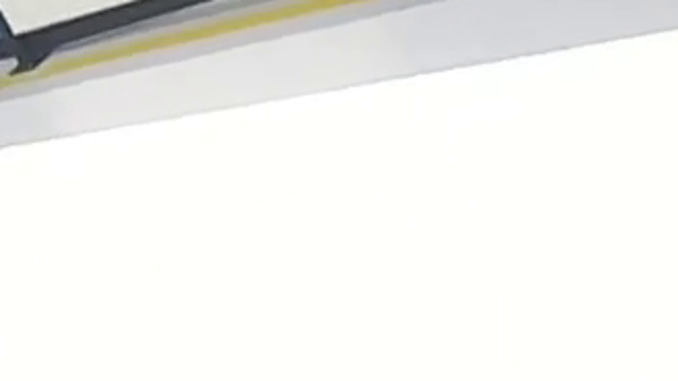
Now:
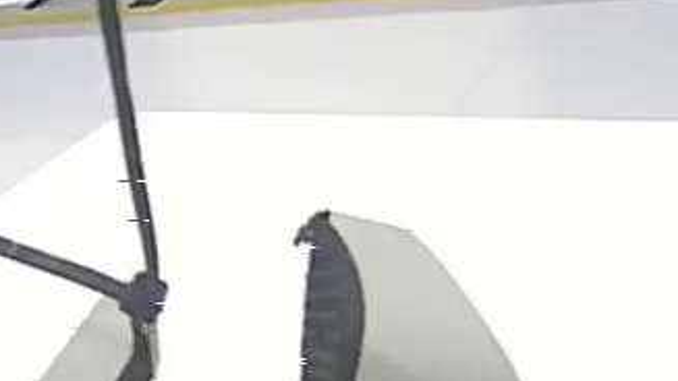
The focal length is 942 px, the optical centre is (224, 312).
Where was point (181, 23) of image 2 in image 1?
[61, 82]
